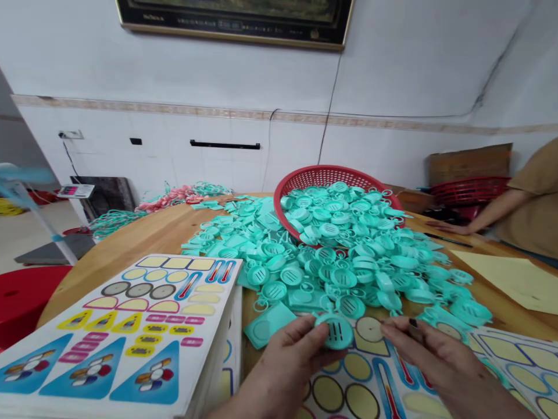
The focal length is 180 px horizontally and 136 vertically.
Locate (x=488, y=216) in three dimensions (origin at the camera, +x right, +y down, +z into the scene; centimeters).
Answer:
(83.0, 3.7, 73.8)

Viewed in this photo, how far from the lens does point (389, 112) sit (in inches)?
56.41

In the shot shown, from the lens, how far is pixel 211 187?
1.365 metres

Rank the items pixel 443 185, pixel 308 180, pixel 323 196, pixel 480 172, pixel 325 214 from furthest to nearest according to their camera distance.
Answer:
pixel 443 185 → pixel 480 172 → pixel 308 180 → pixel 323 196 → pixel 325 214

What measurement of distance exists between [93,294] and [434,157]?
2.245 meters

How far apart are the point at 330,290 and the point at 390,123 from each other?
1815 millimetres

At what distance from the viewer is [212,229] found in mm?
593

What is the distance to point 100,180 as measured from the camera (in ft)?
5.147

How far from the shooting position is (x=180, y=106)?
1335 mm

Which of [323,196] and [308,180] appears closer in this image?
[323,196]

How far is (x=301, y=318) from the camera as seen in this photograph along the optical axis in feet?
0.779

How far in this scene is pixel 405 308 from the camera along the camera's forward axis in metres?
0.361

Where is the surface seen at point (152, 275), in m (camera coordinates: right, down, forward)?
(-0.237, 0.164, 0.329)

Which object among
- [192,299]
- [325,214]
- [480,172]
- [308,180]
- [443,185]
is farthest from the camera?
[443,185]

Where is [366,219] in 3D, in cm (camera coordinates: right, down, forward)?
(24.0, 3.5, 50.4)

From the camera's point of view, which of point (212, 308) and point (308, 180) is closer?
point (212, 308)

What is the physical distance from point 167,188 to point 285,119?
1156mm

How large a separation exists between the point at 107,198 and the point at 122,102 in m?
1.019

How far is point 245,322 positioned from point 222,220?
1.497ft

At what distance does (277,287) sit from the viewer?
1.171 feet

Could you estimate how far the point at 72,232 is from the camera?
164.9 cm

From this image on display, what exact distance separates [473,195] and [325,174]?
5.237ft

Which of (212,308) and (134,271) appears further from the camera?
(134,271)
